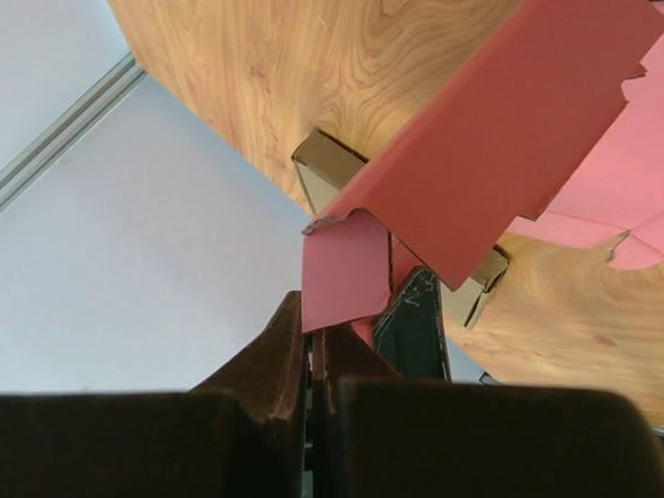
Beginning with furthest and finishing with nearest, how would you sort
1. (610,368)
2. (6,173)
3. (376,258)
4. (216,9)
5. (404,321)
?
(6,173)
(610,368)
(216,9)
(404,321)
(376,258)

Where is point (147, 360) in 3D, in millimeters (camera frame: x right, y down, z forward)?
(-270, 162, 705)

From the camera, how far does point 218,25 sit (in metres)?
0.403

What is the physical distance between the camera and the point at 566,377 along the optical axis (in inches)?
19.49

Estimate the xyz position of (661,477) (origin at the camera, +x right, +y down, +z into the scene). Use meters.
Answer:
(0.021, 0.014, 0.032)

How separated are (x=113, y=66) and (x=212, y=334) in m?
0.424

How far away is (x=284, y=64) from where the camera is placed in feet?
1.238

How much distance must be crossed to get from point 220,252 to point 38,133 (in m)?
0.314

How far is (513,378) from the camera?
64.2 cm

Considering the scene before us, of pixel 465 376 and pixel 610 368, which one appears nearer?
pixel 610 368

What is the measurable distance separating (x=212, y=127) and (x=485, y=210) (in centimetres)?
65.1

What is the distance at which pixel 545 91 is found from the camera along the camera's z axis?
109 mm

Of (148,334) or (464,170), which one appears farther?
(148,334)

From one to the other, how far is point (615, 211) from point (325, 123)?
9.81 inches

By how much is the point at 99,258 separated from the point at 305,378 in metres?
0.717

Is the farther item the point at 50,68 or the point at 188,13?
the point at 50,68

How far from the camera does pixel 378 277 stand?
10.3 cm

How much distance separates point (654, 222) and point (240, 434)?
22.1 centimetres

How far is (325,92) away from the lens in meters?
0.364

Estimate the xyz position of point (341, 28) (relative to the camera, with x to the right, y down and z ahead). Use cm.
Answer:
(0.6, -13.0, 28.6)

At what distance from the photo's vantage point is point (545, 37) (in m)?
0.113

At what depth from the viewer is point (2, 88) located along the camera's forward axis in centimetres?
56.0

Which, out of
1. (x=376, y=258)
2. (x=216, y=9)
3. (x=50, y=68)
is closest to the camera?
(x=376, y=258)
